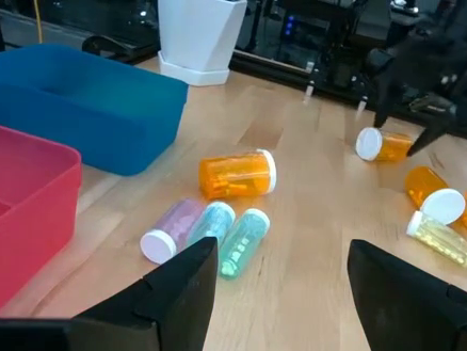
Query: What gripper opening do I need for the yellow bottle @ (241, 175), in m? Tell me briefly.
Result: Roughly 0.040 meters.
Query: Report the depth value at the yellow bottle @ (241, 175). Use m. Tell me briefly.
Result: 0.334 meters.
Query: Give the true size of the yellow bottle @ (241, 175) along its longest axis. Use m. Tell me briefly.
Result: Around 0.075 meters long.
Query: Need to know how long the pink bottle @ (162, 240) is before moving on. Use m. Tell me briefly.
Result: 0.065 meters.
Query: For a 0.01 meters opening, is the teal-tinted bottle @ (245, 235) narrow enough? True or false?
Result: false
Query: Let's figure out how wide the pink bottle @ (162, 240) is. Use m. Tell me briefly.
Result: Roughly 0.028 meters.
